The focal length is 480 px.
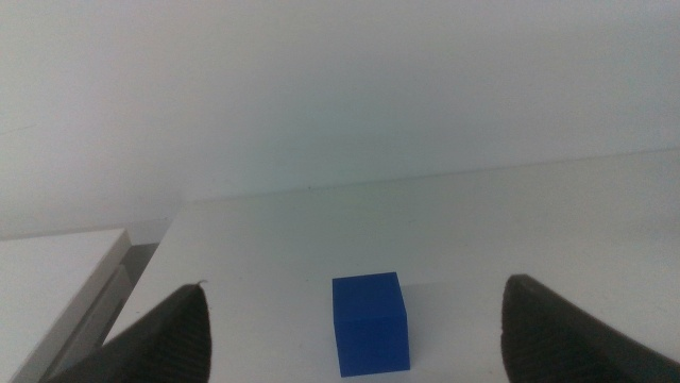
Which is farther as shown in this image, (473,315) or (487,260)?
(487,260)

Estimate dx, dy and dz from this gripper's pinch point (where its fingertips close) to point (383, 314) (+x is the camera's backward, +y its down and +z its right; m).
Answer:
(-0.201, 0.051, 0.021)

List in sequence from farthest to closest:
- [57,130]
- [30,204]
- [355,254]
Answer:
[30,204], [57,130], [355,254]

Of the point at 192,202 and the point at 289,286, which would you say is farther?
the point at 192,202

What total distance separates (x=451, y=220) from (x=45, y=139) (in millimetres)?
515

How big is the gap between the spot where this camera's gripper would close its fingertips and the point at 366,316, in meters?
0.208

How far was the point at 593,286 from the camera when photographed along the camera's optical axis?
404 mm

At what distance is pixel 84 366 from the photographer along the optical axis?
0.263ft

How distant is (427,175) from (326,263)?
9.07 inches

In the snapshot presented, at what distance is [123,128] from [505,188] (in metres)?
0.482

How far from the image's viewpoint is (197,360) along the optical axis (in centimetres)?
10.7

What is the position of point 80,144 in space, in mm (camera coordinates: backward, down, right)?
(-617, -64, -339)

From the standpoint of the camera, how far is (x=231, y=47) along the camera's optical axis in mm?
571

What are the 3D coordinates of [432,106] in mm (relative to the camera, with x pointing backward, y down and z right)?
(-609, -110, 111)

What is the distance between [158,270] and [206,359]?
1.399ft

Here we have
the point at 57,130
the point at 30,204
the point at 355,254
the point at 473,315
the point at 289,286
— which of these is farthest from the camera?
the point at 30,204

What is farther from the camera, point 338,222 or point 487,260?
point 338,222

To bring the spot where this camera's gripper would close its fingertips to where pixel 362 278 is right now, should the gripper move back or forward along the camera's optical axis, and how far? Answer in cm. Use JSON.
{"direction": "forward", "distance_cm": 24.1}

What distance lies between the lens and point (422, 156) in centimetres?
63.8

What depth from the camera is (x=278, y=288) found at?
45.3 centimetres

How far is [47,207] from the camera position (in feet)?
2.150

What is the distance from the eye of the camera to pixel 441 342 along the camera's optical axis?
367mm

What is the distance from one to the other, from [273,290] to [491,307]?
0.196m

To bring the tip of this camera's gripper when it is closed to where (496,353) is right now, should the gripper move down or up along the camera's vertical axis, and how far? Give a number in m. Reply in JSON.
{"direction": "down", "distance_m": 0.087}

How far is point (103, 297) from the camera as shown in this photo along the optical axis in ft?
1.729

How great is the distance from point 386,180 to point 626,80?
1.057 ft

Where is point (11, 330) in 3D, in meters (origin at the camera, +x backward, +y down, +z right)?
(-0.438, 0.124, -0.305)
